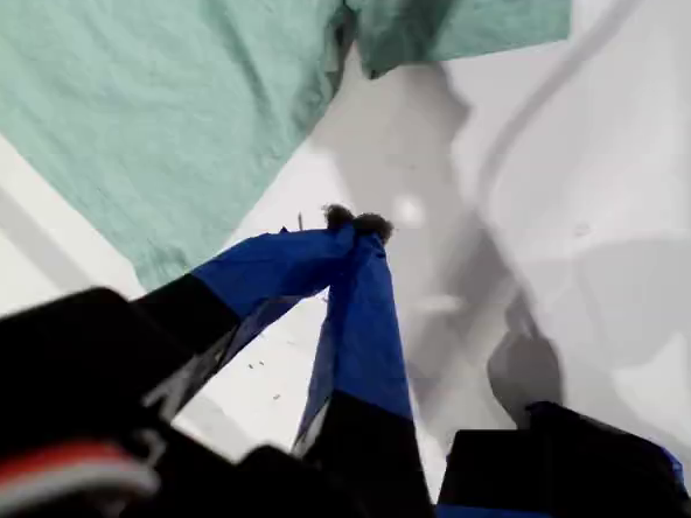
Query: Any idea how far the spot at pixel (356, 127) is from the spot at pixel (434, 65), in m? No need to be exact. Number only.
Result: 0.04
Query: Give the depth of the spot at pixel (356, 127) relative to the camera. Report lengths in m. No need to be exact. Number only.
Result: 0.27
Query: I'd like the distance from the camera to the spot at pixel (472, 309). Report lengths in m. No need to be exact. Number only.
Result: 0.29
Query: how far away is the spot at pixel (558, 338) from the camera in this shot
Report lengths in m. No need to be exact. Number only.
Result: 0.28
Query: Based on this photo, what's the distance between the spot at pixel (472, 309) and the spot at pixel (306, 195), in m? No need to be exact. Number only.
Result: 0.10
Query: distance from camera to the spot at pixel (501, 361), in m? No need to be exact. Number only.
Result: 0.29
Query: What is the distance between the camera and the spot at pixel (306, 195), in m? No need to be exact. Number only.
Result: 0.29
